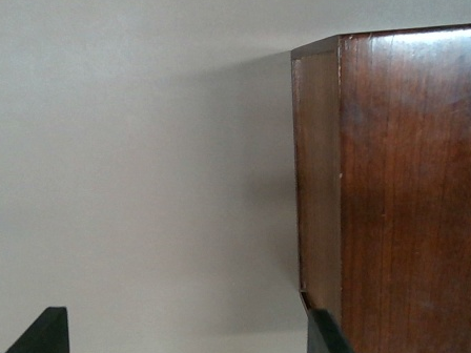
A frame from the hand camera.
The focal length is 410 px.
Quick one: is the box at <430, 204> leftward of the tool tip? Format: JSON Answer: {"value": false}
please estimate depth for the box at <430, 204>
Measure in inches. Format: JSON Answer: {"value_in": 13.7}
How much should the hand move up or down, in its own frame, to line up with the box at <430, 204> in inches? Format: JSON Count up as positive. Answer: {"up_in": 0.8}
